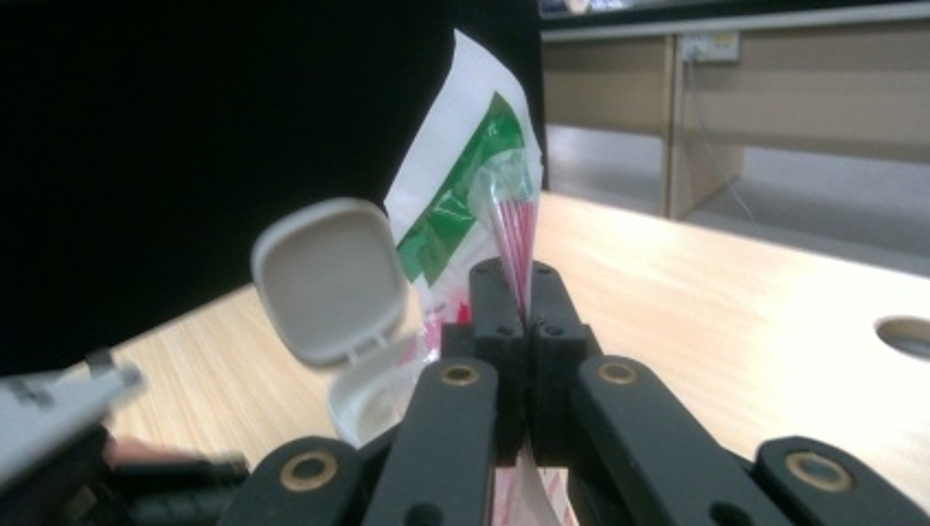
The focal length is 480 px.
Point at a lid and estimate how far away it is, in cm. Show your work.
Pixel: (327, 277)
Edges: (307, 209), (353, 353)
Apparent size = √((353 − 307)² + (353 − 209)²) = 151 px
True size ≈ 7.9 cm
Distance = focal length × true size ÷ apparent size = 480 × 7.9 ÷ 151 = 25.1 cm
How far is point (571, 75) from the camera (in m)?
2.003
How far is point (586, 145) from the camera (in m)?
2.598
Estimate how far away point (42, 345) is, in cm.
70.1
